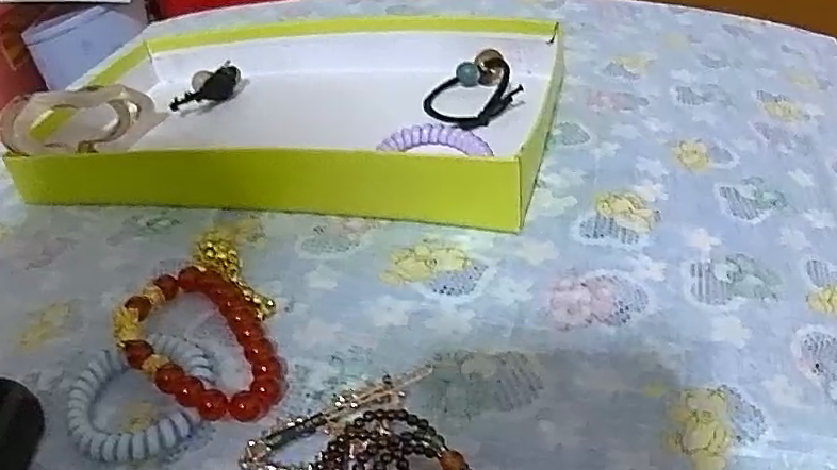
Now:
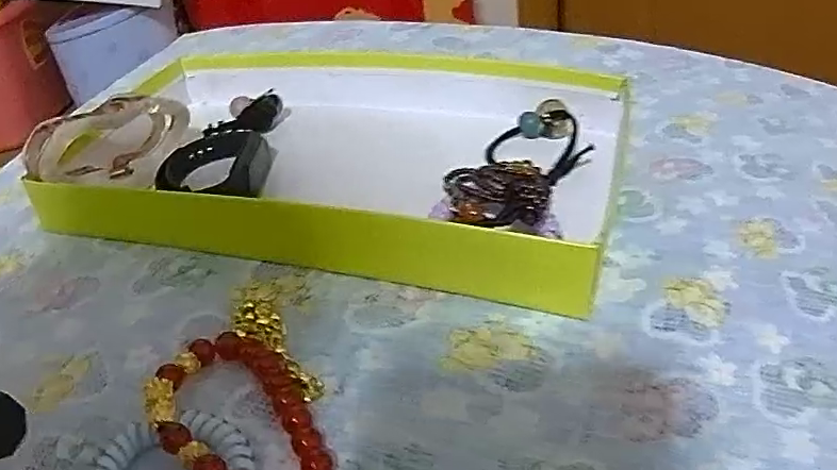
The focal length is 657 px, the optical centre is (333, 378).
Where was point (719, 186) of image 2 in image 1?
[654, 114]
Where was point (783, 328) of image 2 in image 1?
[714, 230]
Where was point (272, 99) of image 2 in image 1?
[230, 70]
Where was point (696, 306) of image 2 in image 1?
[626, 215]
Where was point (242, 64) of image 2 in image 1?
[203, 41]
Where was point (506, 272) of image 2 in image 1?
[441, 197]
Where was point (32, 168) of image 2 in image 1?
[9, 141]
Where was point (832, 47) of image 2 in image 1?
[796, 1]
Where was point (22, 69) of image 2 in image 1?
[2, 71]
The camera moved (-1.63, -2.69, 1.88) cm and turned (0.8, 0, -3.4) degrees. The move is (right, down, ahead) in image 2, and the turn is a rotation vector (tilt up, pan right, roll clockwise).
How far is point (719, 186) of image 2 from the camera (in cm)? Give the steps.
Match in image 1: (654, 114)
Lens distortion: too large to triangulate
Depth ≈ 26.4 cm
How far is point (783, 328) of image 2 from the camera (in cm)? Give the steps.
Match in image 1: (714, 230)
Lens distortion: too large to triangulate
Depth ≈ 20.1 cm
